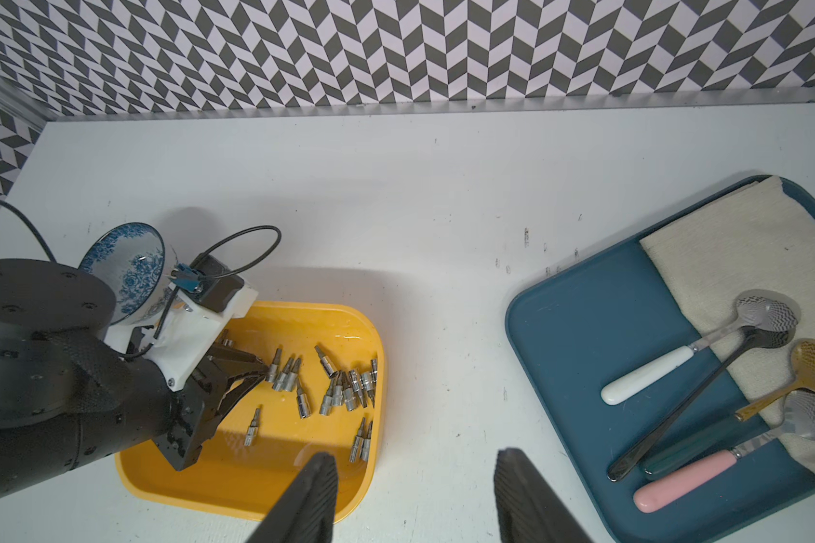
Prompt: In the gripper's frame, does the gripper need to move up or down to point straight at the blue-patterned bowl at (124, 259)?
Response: down

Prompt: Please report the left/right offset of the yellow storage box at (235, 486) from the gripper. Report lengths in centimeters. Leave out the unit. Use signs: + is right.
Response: -14.4

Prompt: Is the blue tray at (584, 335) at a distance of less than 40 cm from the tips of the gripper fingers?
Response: Yes.

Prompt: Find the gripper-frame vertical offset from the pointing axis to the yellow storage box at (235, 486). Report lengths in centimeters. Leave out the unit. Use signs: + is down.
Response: 21.2

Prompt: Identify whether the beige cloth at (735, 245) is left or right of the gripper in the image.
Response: right

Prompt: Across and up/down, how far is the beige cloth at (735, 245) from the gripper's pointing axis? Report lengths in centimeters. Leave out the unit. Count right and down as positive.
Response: 32.4, 2.6

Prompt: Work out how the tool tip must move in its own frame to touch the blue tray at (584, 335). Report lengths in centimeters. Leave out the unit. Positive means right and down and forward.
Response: 18.8, 10.3, 19.5

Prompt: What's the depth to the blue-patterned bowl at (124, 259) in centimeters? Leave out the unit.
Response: 39.7

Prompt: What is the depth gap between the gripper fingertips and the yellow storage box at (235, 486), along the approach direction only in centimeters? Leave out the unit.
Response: 12.3

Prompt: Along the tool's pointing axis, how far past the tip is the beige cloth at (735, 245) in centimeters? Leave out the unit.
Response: 22.4

